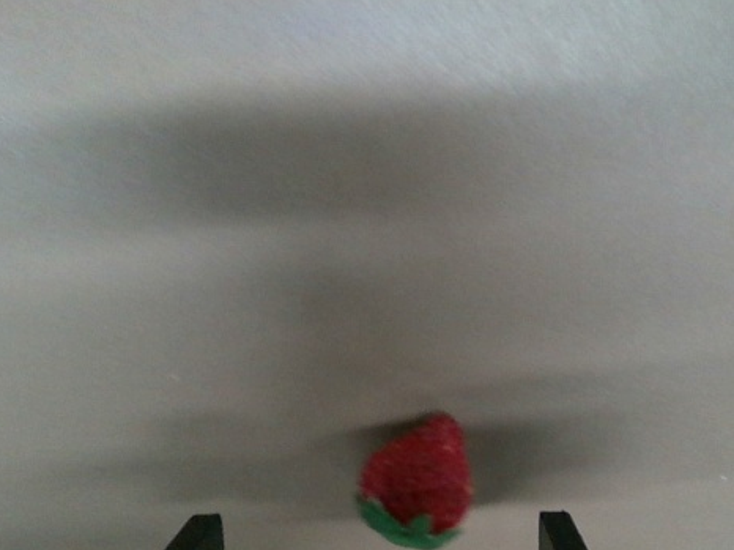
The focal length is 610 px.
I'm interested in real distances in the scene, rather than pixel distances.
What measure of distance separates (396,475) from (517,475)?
42mm

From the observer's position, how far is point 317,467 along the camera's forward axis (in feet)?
0.62

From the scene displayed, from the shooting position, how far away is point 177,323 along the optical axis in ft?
0.58

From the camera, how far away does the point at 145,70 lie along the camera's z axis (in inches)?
6.25

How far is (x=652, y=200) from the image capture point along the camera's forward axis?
0.16m

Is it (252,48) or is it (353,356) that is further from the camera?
(353,356)

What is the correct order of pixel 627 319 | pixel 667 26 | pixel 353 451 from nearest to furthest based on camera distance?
1. pixel 667 26
2. pixel 627 319
3. pixel 353 451

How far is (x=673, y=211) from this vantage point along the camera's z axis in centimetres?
15.6

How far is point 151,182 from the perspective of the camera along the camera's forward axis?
0.17 meters

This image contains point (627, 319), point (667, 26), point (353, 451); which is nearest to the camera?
point (667, 26)

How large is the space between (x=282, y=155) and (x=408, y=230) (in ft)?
0.12

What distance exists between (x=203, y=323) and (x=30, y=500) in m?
0.09

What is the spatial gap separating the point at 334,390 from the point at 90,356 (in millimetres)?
72

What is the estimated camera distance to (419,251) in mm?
166

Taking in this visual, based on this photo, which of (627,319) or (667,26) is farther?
(627,319)

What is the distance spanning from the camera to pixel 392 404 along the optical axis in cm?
18.1

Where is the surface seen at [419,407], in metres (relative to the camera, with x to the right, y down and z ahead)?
(0.016, 0.040, 0.180)

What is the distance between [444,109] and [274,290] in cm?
6.7

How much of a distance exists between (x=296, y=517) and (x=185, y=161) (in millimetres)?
114

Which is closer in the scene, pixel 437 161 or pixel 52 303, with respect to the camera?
pixel 437 161

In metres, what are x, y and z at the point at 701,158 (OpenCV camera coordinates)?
(0.087, -0.030, 0.152)

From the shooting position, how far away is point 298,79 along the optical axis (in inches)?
6.14

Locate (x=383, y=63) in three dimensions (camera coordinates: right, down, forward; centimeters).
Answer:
(0.4, -5.2, 15.3)
